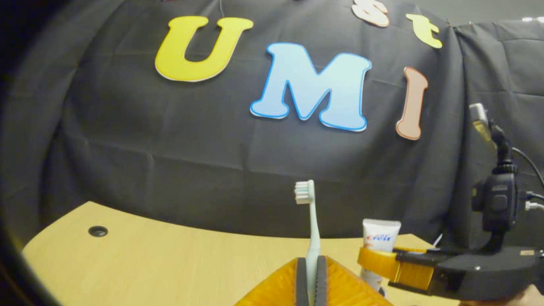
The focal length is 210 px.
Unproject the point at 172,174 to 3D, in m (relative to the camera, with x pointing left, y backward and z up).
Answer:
(0.367, -0.704, -0.082)

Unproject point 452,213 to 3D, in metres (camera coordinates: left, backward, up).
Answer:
(-0.919, -0.745, -0.351)

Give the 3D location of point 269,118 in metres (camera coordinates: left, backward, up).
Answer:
(0.013, -0.738, 0.140)

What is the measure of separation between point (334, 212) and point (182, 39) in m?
1.008

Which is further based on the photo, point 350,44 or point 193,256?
point 350,44

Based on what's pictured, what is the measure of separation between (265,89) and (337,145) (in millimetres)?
359

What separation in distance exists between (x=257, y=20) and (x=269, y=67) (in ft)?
0.897

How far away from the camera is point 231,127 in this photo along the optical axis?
0.728 meters

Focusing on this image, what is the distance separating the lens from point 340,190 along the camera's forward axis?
30.09 inches

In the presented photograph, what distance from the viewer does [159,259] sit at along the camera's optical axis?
35.5 centimetres

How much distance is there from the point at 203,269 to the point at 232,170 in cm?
41.6

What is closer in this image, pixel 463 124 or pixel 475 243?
pixel 475 243

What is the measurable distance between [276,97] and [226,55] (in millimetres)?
278

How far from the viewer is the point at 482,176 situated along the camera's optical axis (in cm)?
61.4

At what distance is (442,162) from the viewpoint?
782 millimetres

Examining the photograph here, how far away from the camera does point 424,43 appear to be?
770 mm

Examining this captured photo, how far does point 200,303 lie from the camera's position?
253 millimetres

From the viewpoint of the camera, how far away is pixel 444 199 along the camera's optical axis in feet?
2.622

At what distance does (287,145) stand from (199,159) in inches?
12.56

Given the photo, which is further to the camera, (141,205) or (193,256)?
(141,205)

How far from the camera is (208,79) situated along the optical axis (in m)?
0.717
